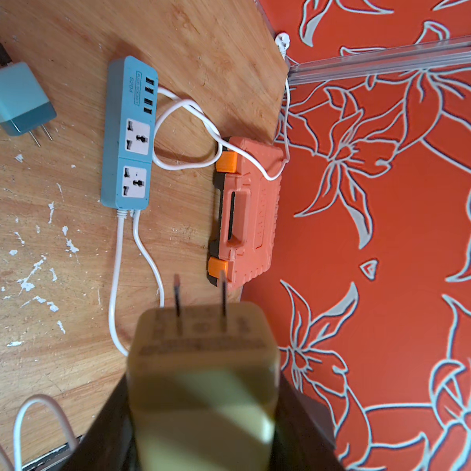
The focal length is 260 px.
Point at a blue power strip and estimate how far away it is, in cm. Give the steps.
Location: (131, 77)
Edges: (104, 131), (154, 134)
Span in pixels = √((154 − 104)² + (134 − 131)²) = 50 px
Actual span ≈ 5.8 cm
Depth = focal length × actual span ÷ span in pixels = 260 × 5.8 ÷ 50 = 30.2 cm
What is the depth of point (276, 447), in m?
0.074
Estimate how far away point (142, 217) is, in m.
0.375
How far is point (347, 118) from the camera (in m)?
0.666
